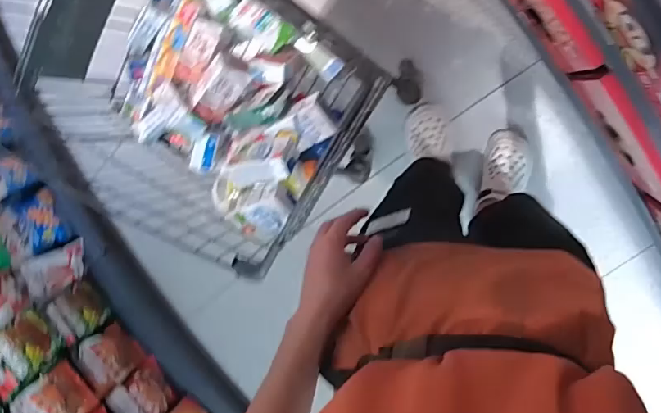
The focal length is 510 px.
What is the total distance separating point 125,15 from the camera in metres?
0.900

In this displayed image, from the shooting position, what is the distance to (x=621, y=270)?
4.363 feet

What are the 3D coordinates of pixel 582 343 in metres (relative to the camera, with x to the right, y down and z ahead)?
(0.219, 0.120, 0.394)

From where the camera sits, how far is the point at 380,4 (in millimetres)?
1270

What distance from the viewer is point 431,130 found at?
1.267 m

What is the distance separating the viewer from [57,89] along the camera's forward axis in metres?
1.735

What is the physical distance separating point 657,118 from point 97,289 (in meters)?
1.678

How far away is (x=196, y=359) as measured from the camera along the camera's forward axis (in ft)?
5.789

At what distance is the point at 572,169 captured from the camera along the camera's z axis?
4.117 feet

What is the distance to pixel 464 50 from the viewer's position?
4.079ft

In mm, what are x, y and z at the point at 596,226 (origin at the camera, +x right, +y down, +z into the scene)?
(747, 50, 1292)

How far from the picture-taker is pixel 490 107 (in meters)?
1.271

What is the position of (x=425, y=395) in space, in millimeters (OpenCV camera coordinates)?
(62, 129, 325)
